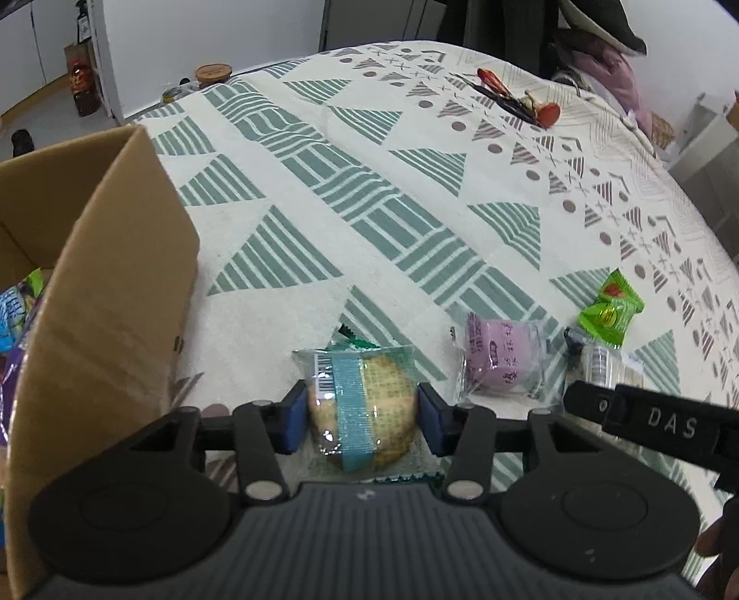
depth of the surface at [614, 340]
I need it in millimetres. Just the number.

179

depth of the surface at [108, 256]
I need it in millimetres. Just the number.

88

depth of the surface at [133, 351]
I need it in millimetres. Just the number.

102

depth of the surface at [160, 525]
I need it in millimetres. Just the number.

44

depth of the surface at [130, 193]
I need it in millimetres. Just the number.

97

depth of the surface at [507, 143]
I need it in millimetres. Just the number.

308

